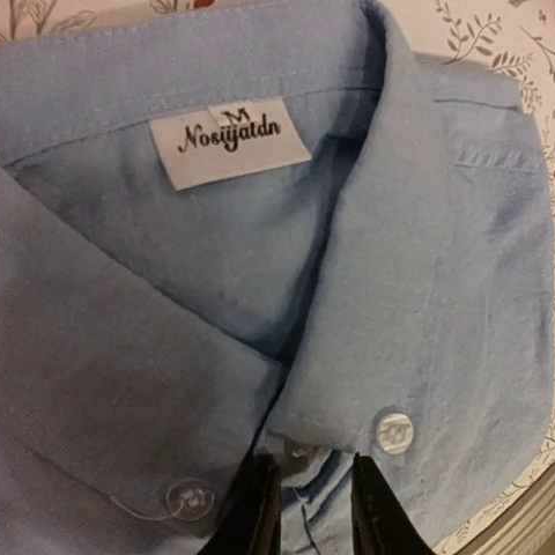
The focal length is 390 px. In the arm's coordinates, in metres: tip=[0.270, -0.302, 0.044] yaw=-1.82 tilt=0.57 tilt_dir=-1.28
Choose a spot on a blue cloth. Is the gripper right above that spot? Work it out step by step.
Blue cloth: at (135, 318)
Spot straight below the gripper: (307, 460)
Error right in the image ≈ -0.038 m
Error up in the image ≈ 0.046 m
Image right, in the arm's axes = (cos(yaw), sin(yaw)) = (cos(-1.82), sin(-1.82)) = (-0.247, -0.969)
Image up, in the arm's axes = (-sin(yaw), cos(yaw)) = (0.969, -0.247)
Move = error right × image right + error up × image up = -0.038 × (-0.247, -0.969) + 0.046 × (0.969, -0.247) = (0.054, 0.025) m
Goal = tip + move = (0.270, -0.302) + (0.054, 0.025) = (0.324, -0.277) m
Length of the move = √(0.054² + 0.025²) = 0.060 m
Lined up (within 0.02 m)? 0.060 ≥ 0.02, so no
